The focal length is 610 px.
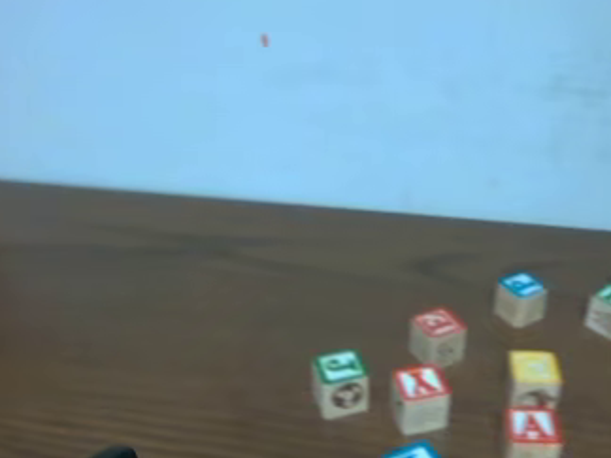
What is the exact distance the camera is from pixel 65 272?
1.885ft

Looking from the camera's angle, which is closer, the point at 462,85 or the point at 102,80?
the point at 462,85

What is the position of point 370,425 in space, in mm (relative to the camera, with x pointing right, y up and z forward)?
(42, -127, 390)

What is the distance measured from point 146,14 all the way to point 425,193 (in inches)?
12.45

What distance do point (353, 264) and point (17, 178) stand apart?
41.3 cm

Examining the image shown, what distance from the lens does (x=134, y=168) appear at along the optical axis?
2.323 ft

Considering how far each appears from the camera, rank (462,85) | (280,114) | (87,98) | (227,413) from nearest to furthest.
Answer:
(227,413) < (462,85) < (280,114) < (87,98)

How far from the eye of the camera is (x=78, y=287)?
0.552m

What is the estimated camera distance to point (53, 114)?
702 millimetres

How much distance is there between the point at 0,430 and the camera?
1.356 feet

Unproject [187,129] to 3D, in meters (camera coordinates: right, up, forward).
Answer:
(-0.115, 0.101, 0.670)

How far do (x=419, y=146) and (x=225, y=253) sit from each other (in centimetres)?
21.6

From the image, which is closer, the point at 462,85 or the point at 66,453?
the point at 66,453

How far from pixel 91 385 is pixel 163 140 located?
0.311m

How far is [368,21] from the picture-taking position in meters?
0.573

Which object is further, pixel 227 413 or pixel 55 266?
pixel 55 266

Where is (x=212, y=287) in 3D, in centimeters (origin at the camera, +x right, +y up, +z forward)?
(-7.5, -5.0, 54.1)

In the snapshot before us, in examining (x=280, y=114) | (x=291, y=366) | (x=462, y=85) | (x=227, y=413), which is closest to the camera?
(x=227, y=413)

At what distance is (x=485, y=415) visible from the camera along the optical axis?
0.388 m

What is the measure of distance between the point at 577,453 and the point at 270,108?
0.434 m

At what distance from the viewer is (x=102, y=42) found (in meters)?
0.652

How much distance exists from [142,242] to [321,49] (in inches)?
9.74

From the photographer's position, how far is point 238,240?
60.8 cm
